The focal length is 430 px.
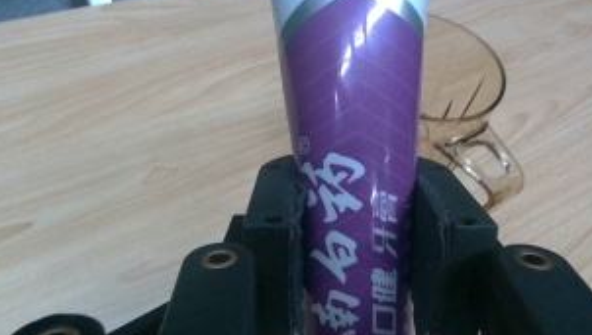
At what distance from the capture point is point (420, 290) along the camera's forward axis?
0.282 ft

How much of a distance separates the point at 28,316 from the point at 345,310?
0.636 ft

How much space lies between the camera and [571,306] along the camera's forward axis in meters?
0.060

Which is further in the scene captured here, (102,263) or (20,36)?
(20,36)

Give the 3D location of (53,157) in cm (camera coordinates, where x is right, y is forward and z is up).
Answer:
(-15.0, 26.8, 0.6)

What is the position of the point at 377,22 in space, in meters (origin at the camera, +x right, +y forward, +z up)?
(0.016, 0.083, 0.028)

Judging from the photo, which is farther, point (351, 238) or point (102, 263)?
point (102, 263)

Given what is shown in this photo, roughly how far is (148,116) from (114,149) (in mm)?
33

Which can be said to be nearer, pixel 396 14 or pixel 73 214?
pixel 396 14

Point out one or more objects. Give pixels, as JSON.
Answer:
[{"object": "cup", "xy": [469, 106]}]

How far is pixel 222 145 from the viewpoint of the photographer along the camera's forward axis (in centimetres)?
28.4

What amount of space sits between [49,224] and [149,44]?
16.4cm

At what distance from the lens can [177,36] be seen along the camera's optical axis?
0.347m

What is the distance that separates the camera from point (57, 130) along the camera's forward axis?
0.281 metres

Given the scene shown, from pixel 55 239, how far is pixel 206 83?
0.147m

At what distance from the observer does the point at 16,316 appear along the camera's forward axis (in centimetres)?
21.1

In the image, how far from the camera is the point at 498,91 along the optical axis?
7.57 inches

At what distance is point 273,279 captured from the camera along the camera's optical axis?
0.079 meters
